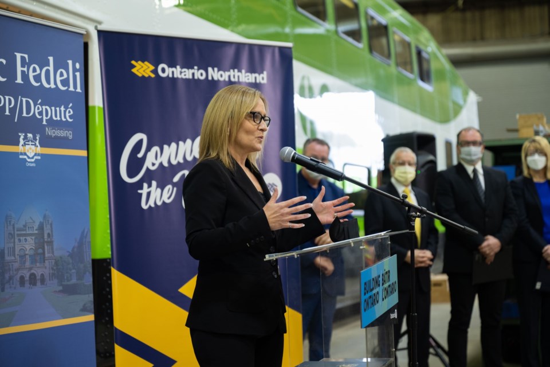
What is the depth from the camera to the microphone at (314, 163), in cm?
232.6
